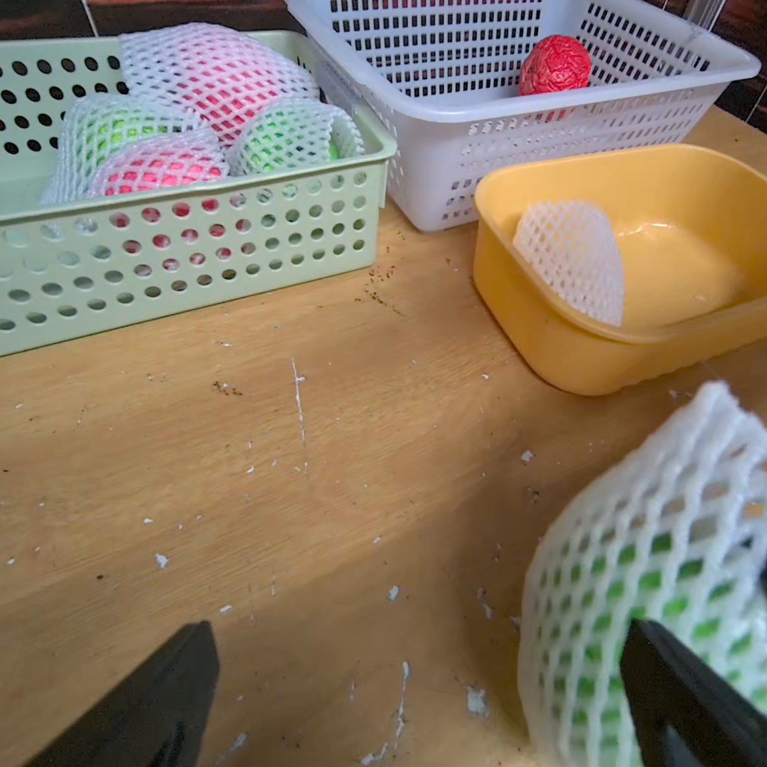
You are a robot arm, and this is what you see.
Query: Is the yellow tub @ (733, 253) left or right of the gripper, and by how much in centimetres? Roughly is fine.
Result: It's 26 centimetres right.
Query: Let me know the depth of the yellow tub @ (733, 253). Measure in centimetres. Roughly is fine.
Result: I'd estimate 36 centimetres.
